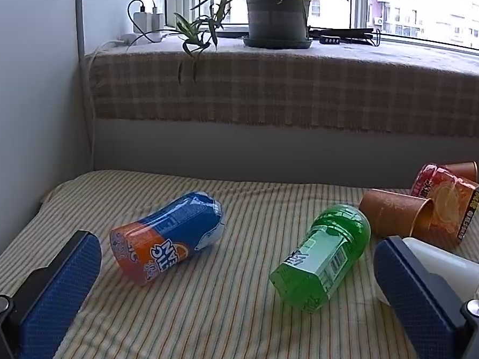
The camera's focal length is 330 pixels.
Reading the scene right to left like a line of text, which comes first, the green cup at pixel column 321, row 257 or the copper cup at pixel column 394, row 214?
the copper cup
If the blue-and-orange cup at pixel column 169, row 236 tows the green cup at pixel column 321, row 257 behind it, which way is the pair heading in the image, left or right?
left
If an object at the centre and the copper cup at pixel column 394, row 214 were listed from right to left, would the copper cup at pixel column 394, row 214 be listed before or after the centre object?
before
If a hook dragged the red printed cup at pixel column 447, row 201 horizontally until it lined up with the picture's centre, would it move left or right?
left
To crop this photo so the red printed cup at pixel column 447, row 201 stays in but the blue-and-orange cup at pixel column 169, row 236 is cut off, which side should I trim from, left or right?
left
